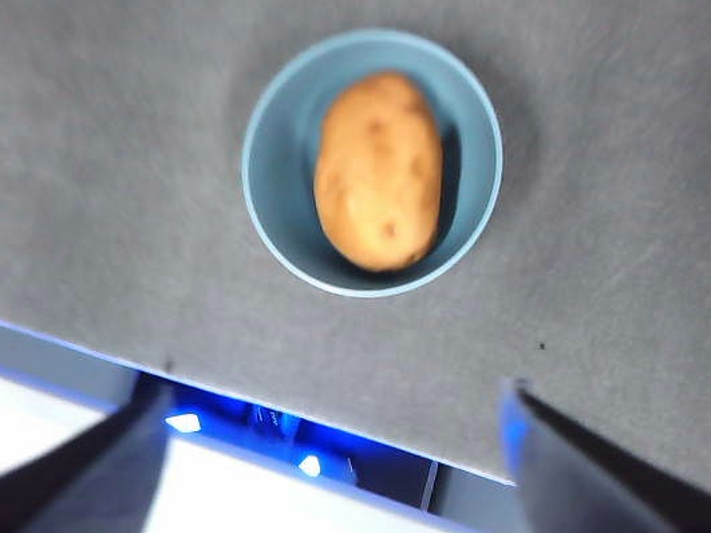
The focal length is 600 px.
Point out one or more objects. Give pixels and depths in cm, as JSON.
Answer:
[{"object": "bowl", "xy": [272, 166], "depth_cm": 30.4}]

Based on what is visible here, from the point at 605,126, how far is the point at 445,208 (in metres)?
0.092

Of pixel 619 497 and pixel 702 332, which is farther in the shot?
pixel 702 332

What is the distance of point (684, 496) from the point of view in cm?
8.8

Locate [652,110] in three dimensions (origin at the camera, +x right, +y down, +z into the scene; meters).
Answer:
(0.151, -0.079, 0.315)

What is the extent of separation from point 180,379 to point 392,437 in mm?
128

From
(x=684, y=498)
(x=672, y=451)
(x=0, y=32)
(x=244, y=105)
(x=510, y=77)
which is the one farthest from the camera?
(x=0, y=32)

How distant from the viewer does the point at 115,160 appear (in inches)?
14.30

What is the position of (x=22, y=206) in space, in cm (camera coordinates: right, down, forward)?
(-20.6, -3.7, 37.2)

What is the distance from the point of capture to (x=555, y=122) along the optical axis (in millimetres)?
323

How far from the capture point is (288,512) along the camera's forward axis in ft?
1.090

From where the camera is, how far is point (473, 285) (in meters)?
0.325

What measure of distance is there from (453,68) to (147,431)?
0.735 feet

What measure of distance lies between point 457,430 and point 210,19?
273 mm

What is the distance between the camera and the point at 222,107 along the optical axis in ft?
1.163

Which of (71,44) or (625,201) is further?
(71,44)

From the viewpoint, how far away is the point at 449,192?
319mm

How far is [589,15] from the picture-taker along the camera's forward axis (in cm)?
32.3
